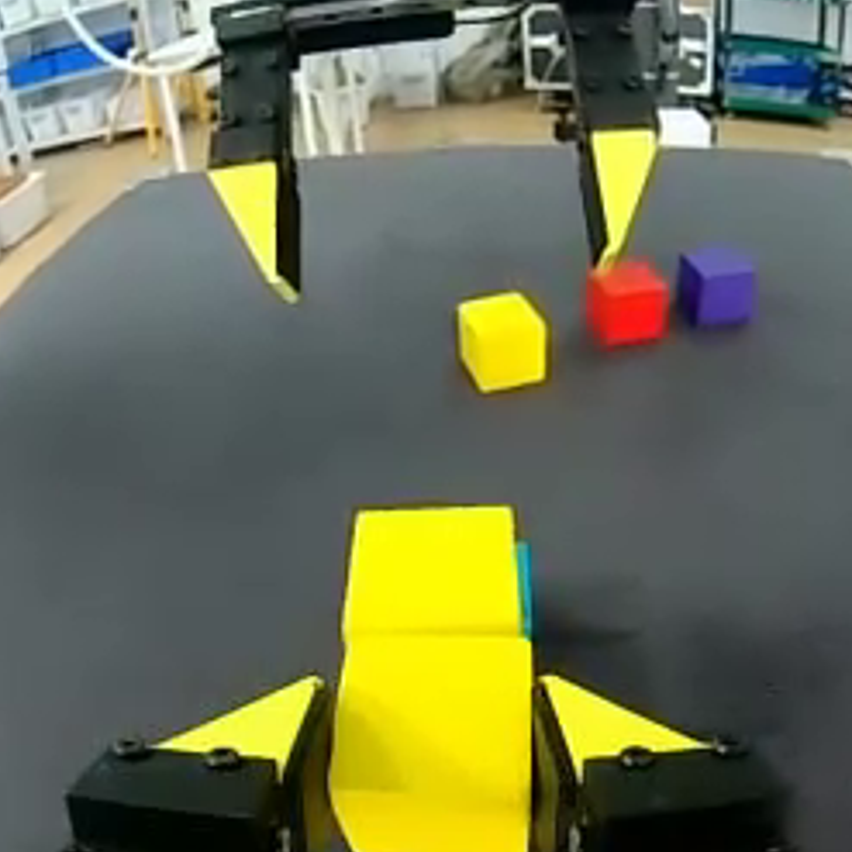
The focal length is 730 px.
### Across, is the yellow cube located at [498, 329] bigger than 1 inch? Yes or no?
Yes

